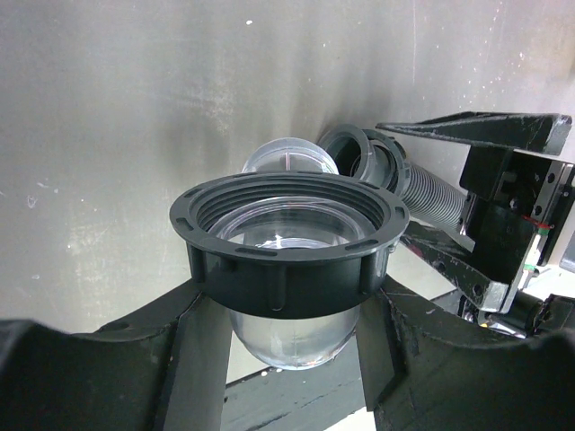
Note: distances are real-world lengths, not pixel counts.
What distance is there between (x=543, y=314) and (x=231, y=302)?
239 mm

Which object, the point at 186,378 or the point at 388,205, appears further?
the point at 388,205

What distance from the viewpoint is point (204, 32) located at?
0.21 metres

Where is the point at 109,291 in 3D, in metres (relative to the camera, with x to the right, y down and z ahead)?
(-0.118, 0.049, 0.226)

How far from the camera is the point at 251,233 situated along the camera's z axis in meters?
0.13

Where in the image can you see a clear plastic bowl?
[289,337]

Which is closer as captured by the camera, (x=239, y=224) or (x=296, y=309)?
(x=296, y=309)

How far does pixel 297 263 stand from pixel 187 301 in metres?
0.03

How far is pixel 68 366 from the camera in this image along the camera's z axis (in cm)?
4.6

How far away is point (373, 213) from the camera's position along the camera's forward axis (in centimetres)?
11.8

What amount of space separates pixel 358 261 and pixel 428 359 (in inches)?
1.24

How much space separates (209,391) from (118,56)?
7.07 inches

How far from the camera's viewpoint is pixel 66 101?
0.605 feet

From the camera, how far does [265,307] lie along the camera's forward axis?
3.52 inches

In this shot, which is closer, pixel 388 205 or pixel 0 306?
pixel 388 205

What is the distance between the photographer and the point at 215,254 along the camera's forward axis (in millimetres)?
87

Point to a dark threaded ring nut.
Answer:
(287, 256)

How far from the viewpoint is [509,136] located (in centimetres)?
21.2

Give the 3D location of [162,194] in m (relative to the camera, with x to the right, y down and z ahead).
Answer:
(-0.084, -0.014, 0.227)
